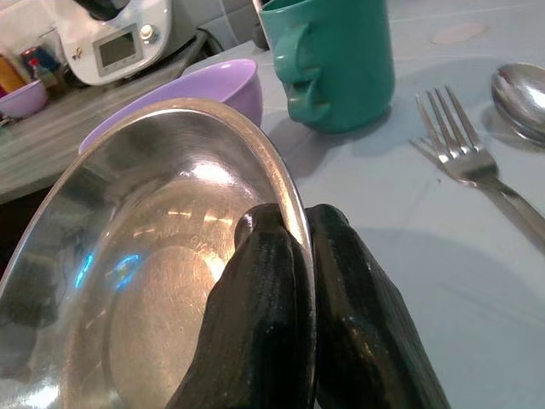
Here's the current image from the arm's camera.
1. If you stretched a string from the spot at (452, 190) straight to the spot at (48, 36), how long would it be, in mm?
1169
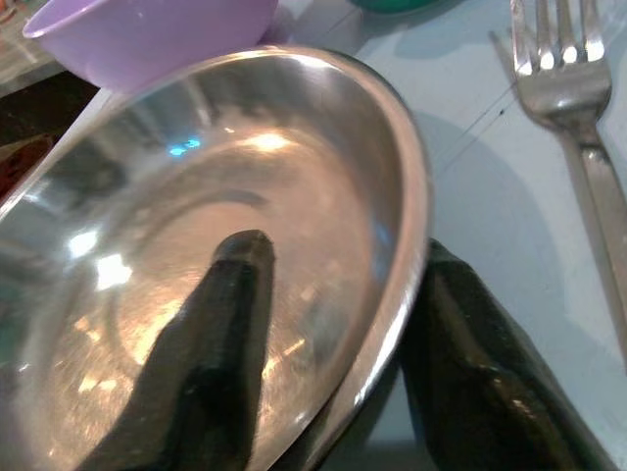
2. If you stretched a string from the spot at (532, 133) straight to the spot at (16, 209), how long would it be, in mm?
200
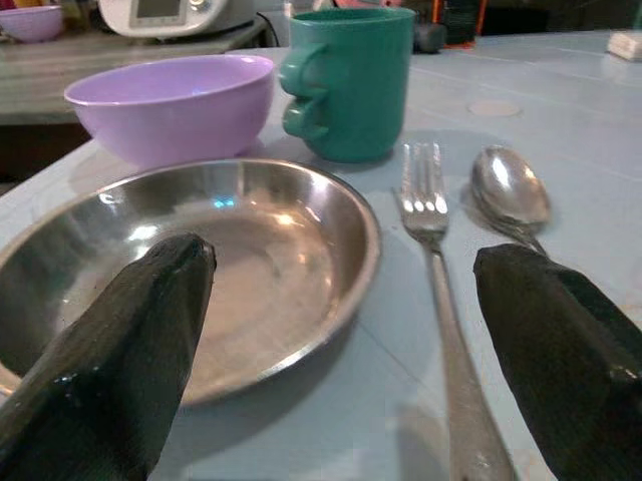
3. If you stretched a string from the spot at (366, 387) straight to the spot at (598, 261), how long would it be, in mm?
131
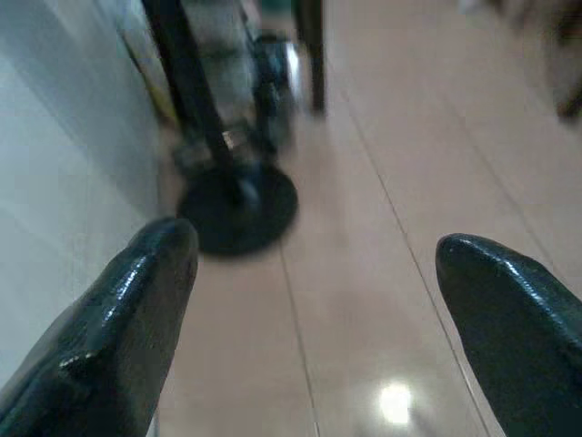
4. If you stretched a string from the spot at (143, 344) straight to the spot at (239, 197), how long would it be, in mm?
809
